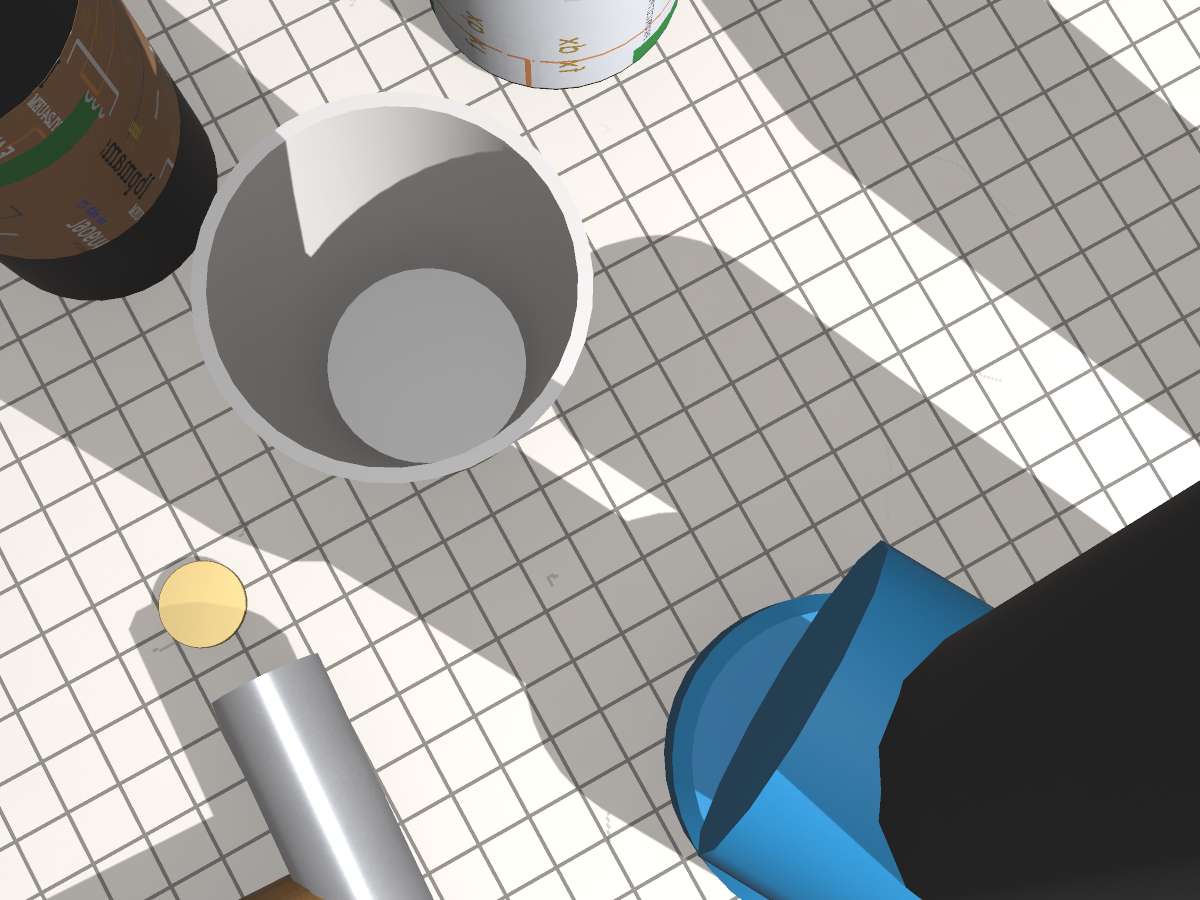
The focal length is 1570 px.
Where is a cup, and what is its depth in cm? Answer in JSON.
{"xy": [392, 287], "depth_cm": 38.7}
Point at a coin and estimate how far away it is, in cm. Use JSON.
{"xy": [202, 604], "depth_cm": 37.7}
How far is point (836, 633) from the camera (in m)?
0.237
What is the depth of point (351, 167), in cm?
33.1
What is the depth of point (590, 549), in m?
0.384
